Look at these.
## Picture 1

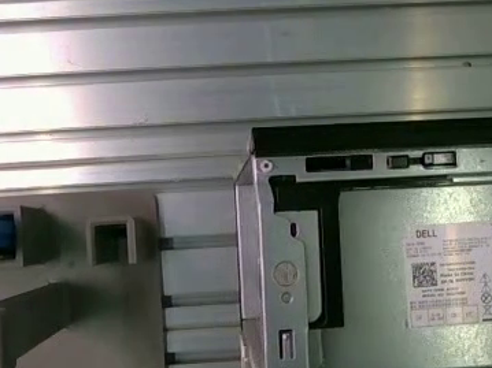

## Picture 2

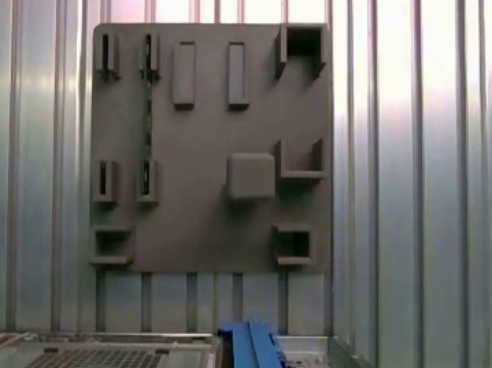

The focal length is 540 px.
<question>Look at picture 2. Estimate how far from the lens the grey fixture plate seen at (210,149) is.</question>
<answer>About 46.9cm.</answer>
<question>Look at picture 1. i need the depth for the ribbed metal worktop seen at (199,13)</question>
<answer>About 38.8cm.</answer>
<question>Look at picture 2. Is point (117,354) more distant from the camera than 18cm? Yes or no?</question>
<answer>Yes.</answer>
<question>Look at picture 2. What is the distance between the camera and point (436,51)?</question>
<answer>About 49.5cm.</answer>
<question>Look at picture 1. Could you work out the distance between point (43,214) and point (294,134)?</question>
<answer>About 21.7cm.</answer>
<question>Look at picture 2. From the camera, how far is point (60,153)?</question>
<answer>About 47.1cm.</answer>
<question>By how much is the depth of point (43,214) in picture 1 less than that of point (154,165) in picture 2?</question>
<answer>9.0cm.</answer>
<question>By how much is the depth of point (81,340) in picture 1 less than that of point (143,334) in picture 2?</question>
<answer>9.0cm.</answer>
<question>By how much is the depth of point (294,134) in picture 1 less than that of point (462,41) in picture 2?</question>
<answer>28.4cm.</answer>
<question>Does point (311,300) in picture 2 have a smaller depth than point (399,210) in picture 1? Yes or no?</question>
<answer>No.</answer>
